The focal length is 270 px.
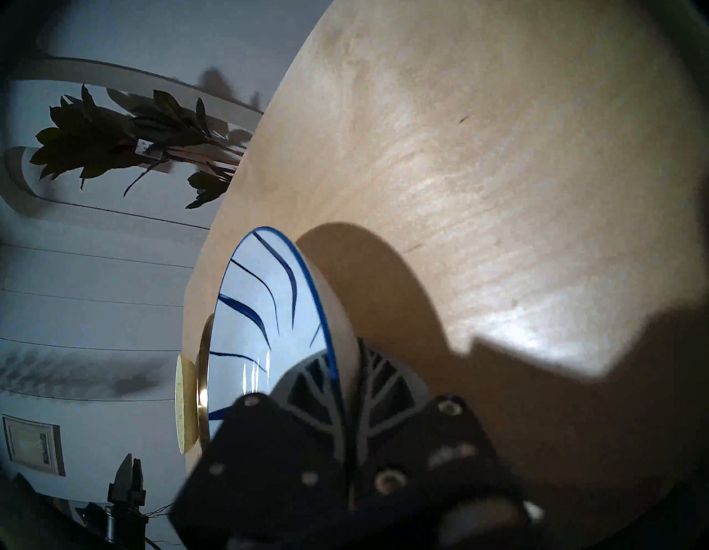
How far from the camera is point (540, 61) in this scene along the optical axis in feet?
0.23

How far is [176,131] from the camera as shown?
1169 millimetres

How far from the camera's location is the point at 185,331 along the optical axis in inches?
28.53

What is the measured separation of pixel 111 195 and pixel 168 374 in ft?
4.86

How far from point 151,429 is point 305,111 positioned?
2576mm

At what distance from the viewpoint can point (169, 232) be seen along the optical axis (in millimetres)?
2123

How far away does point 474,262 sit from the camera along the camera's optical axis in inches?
3.47

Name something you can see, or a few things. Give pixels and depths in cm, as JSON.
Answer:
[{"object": "wooden table", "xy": [480, 153], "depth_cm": 8.9}]

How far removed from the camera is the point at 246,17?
976mm

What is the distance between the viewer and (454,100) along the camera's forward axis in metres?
0.10

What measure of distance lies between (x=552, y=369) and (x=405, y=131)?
11.0 cm

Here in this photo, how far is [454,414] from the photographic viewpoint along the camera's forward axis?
6.6 cm

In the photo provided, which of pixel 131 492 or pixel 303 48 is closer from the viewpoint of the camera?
pixel 303 48

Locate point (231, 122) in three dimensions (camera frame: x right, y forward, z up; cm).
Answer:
(-62.0, 129.8, 79.2)

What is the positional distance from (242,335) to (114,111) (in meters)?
1.59

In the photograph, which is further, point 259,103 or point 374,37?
point 259,103

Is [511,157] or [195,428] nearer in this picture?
[511,157]

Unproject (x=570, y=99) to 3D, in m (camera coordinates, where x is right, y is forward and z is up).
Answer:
(0.065, 0.065, 0.053)
